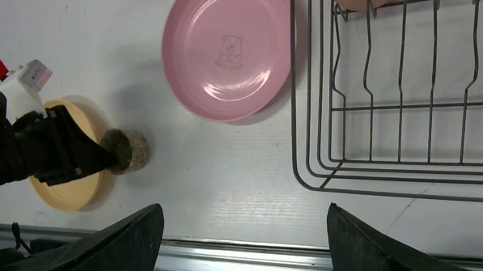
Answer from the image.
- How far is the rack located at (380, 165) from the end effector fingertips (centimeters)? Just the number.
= 28.2
